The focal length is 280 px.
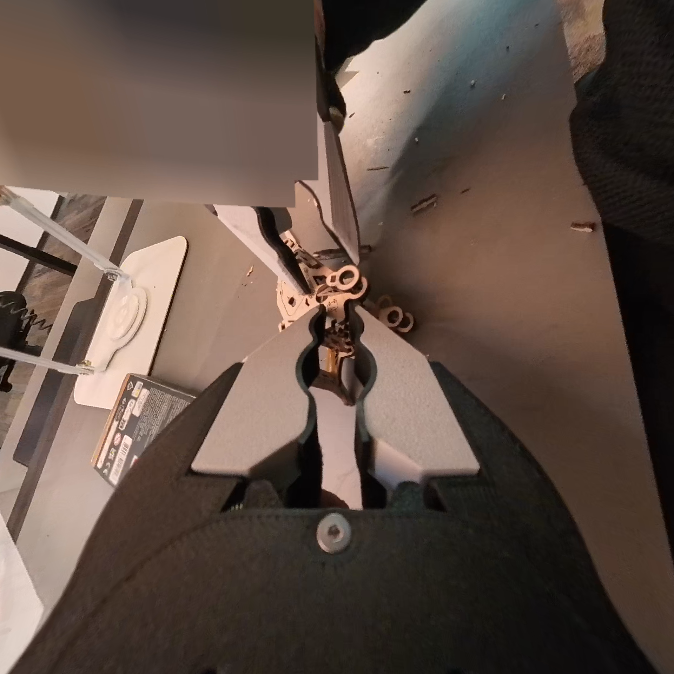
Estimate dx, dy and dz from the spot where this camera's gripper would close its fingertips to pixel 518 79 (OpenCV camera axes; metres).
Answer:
(0.130, -0.170, 0.051)

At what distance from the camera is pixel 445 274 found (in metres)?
0.184

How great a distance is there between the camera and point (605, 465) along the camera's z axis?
122mm

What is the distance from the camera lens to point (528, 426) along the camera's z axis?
0.455 feet

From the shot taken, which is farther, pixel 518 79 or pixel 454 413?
pixel 518 79

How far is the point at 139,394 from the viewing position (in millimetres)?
266

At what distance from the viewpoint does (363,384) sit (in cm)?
10.8

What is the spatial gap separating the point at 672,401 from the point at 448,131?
218mm

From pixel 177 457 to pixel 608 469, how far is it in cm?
16.5

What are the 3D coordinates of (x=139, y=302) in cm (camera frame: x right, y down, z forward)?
(-25.1, -4.4, 36.0)

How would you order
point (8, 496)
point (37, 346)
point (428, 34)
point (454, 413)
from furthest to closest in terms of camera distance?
point (37, 346) > point (8, 496) > point (428, 34) > point (454, 413)

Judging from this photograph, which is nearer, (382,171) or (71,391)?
(382,171)

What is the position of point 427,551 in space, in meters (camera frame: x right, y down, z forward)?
(0.015, 0.036, 0.047)

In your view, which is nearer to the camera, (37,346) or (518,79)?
(518,79)

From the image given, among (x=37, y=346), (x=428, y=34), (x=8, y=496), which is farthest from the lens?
(x=37, y=346)

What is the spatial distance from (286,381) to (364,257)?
6.26 inches

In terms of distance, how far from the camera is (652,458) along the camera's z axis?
117 mm

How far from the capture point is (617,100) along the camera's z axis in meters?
0.113

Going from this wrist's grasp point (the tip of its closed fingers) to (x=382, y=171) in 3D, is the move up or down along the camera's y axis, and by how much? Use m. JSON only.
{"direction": "up", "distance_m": 0.124}

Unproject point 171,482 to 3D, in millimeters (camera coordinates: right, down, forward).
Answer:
(-36, 31, 61)

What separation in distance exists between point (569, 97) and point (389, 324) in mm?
185

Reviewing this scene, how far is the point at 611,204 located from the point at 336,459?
0.194m

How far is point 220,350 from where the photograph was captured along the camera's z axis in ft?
0.880

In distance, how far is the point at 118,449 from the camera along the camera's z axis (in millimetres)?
255

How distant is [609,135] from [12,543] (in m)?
0.645

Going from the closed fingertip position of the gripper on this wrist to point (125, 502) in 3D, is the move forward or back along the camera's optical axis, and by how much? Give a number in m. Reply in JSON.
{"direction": "back", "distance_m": 0.094}

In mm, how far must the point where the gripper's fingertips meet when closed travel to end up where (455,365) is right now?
77
